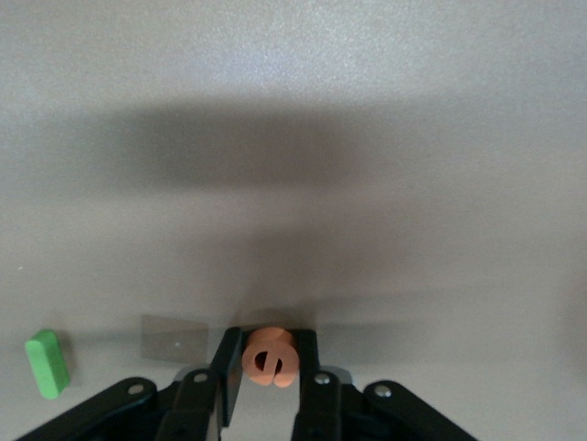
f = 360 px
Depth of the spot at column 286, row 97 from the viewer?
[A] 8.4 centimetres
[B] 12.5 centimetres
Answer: [B] 12.5 centimetres
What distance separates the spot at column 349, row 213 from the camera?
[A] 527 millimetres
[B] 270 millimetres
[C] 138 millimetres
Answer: [C] 138 millimetres
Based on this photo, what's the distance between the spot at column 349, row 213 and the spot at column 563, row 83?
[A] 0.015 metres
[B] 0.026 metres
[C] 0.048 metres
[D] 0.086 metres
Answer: [D] 0.086 metres
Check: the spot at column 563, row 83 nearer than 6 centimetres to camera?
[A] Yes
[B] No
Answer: [B] No
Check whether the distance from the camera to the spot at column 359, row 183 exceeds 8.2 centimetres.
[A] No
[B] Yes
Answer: [B] Yes
